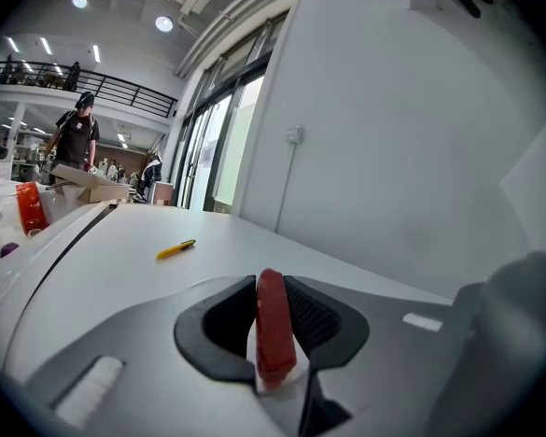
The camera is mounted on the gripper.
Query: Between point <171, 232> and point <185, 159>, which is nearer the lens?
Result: point <171, 232>
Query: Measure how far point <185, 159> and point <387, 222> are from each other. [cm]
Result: roughly 361.8 centimeters
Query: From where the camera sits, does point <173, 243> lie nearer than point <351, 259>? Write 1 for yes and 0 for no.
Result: 1
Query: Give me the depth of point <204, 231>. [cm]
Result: roughly 44.8 centimeters
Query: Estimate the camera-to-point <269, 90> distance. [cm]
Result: roughly 78.8 centimeters
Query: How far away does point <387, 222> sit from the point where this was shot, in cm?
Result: roughly 43.6 centimeters
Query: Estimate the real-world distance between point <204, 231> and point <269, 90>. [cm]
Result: roughly 104.4 centimeters
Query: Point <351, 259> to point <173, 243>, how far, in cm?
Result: roughly 59.5 centimeters
